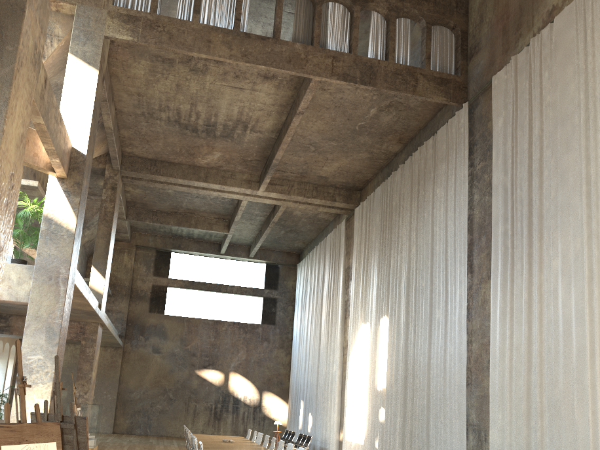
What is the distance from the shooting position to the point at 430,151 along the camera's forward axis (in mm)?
14801

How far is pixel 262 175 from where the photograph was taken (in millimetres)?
19238

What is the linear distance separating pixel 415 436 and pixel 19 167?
11156mm

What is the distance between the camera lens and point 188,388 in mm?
26229

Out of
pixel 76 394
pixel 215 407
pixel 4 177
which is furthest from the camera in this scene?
pixel 215 407

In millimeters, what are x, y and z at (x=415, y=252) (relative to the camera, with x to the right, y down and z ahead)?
(2932, 708, 14677)

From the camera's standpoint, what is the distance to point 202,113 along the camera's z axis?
52.5 feet

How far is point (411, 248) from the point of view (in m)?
15.1

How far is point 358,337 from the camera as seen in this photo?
17.9 m

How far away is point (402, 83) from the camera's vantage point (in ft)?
43.9

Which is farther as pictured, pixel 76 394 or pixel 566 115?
pixel 76 394

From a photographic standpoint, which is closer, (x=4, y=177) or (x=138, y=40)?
(x=4, y=177)

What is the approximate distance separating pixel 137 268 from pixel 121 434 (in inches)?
303

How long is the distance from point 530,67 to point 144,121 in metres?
10.3

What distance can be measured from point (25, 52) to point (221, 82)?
10.2 m

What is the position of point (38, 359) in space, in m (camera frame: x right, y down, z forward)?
(-4.63, 2.38, 9.94)

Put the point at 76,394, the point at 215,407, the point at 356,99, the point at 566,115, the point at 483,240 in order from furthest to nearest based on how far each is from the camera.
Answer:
1. the point at 215,407
2. the point at 76,394
3. the point at 356,99
4. the point at 483,240
5. the point at 566,115

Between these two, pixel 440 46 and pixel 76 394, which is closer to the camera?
pixel 440 46

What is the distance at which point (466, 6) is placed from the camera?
1439 centimetres

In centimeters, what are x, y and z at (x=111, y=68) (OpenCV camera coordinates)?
(-451, -370, 1419)

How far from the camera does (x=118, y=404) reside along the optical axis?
2532 cm

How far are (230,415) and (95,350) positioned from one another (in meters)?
11.1

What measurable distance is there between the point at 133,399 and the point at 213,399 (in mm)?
3621
